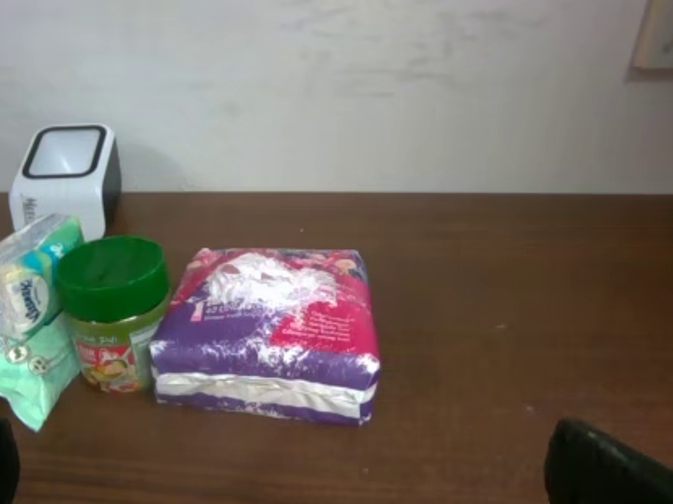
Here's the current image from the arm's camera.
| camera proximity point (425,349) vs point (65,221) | Point (65,221). |
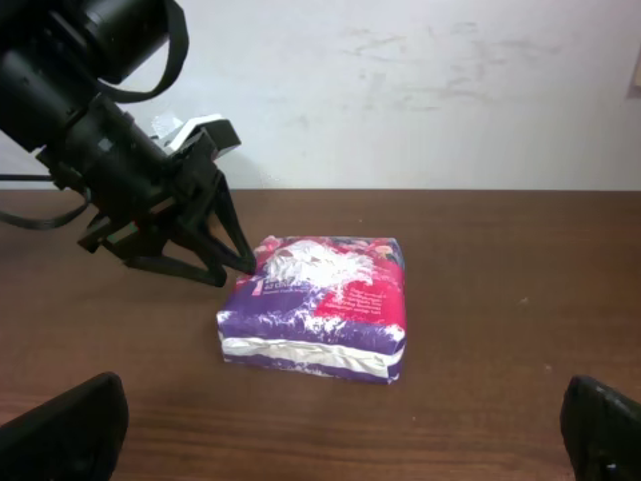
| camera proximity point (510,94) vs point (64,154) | Point (64,154). |
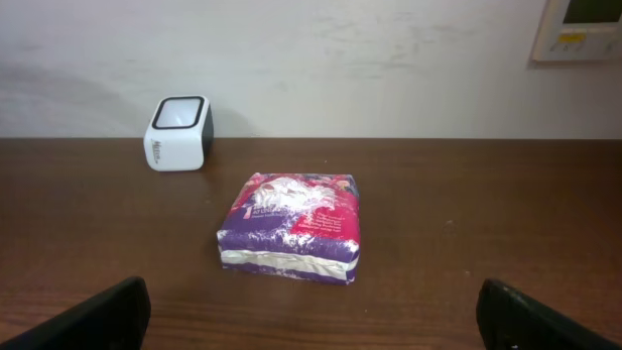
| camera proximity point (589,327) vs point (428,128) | Point (589,327). |
